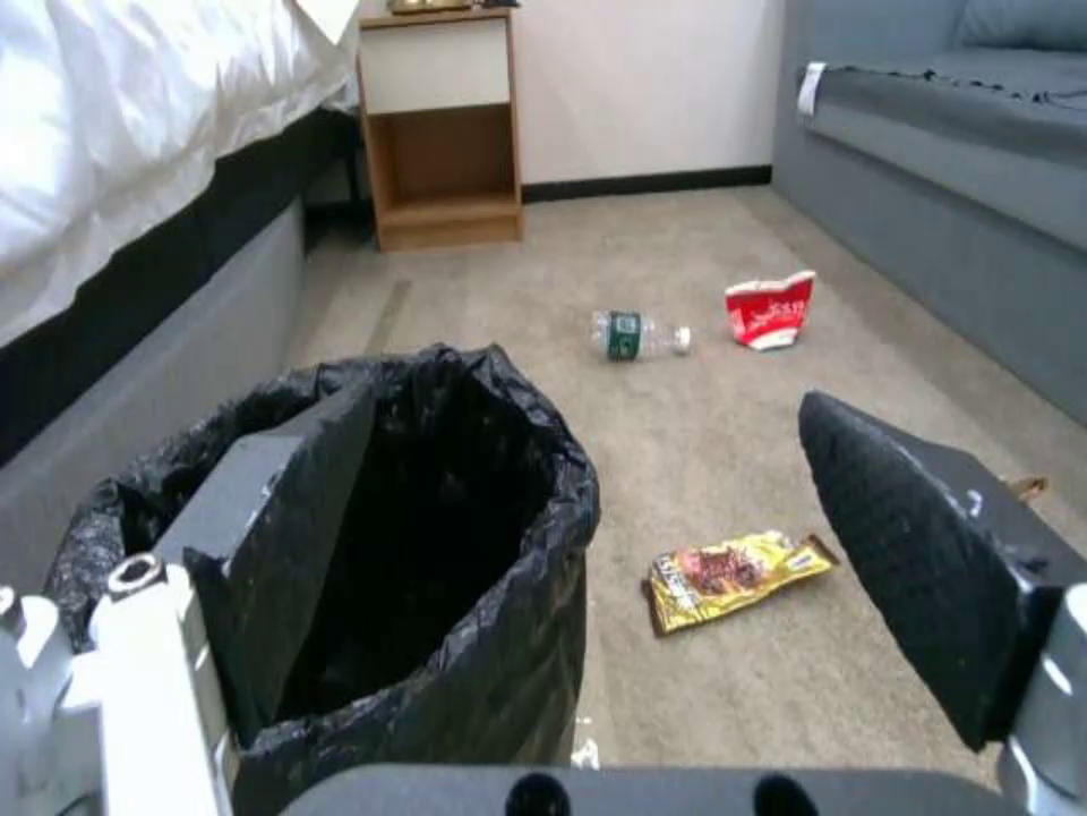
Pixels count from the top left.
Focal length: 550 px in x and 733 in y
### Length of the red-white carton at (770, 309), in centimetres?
It comes to about 15.4 cm.

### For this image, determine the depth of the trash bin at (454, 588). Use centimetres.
The depth is 43.6 cm.

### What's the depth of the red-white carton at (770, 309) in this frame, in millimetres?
Maybe 1003 mm.

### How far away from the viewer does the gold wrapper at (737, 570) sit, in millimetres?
I'd estimate 611 mm.

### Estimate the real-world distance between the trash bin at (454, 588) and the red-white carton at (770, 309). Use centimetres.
Around 78.4 cm, point to point.

